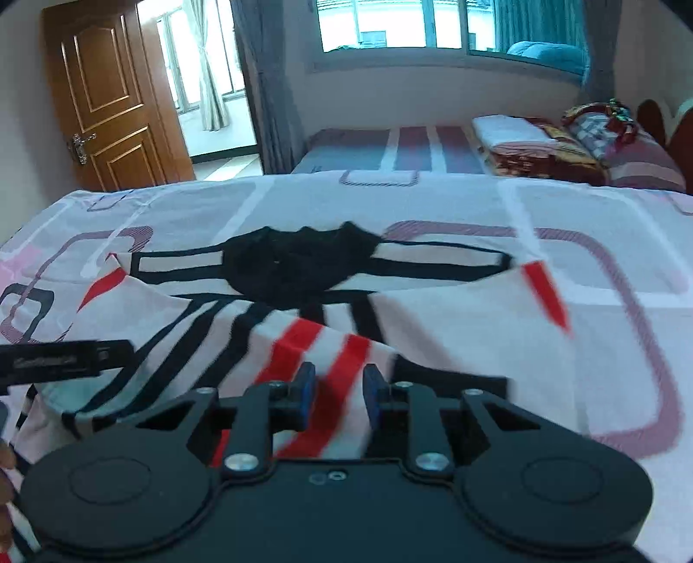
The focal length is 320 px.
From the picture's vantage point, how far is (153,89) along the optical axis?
5.421ft

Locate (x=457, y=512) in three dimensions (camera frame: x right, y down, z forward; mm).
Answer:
(20, 37, 43)

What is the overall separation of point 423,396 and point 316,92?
6.268ft

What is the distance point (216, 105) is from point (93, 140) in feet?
6.614

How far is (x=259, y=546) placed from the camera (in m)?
0.037

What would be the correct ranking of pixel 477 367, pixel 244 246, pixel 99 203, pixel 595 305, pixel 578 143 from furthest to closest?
pixel 578 143, pixel 99 203, pixel 244 246, pixel 595 305, pixel 477 367

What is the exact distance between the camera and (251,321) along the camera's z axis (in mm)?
227

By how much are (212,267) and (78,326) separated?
0.164 metres

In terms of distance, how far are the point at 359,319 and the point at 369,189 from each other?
23.5 cm

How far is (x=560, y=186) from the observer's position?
1.217ft

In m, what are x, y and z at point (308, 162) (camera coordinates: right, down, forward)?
(-0.139, -0.574, 1.323)

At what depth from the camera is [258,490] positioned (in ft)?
0.162

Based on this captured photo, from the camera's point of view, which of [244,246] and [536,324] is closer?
[536,324]

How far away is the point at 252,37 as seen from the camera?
1.284m

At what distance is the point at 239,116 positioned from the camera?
3.059 metres

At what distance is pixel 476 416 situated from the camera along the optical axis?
0.240 ft

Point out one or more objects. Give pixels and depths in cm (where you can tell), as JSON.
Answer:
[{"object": "bed", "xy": [607, 216], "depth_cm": 30.9}, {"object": "small garment", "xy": [468, 328], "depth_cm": 20.2}, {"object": "brown door", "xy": [113, 100], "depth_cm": 135.6}, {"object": "window", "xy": [390, 26]}]

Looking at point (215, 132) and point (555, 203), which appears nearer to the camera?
point (555, 203)
